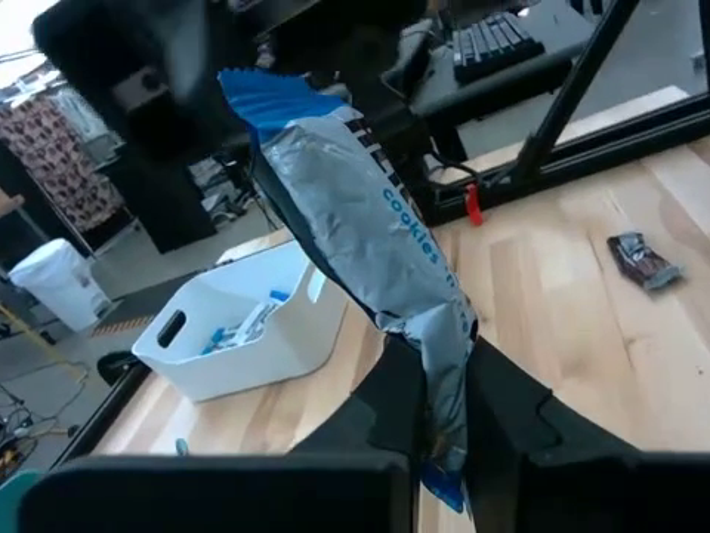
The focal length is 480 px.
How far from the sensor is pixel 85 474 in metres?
0.036

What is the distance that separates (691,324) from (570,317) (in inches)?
3.22

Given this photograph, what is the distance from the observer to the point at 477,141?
2.800ft

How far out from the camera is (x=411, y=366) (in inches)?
3.42

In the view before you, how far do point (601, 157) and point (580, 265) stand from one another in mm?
179

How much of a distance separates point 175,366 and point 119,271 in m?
4.687

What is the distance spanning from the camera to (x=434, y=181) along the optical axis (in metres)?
0.624

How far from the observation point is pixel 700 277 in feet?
1.083

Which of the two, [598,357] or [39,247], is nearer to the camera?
[598,357]

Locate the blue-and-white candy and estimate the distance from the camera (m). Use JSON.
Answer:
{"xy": [440, 388], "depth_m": 0.089}

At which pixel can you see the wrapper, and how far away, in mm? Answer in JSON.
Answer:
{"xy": [354, 209], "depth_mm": 83}

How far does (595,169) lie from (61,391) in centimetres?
336.8

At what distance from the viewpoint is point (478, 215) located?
54.8 cm

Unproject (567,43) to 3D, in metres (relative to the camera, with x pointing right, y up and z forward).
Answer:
(0.355, 0.372, 0.773)

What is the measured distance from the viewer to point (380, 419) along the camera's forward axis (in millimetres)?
67

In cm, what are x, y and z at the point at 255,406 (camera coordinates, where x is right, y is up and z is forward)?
(-9.4, -13.3, 46.2)

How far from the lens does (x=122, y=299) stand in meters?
4.002

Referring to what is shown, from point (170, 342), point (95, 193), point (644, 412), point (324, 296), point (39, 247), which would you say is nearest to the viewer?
point (644, 412)

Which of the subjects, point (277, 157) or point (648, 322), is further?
point (648, 322)
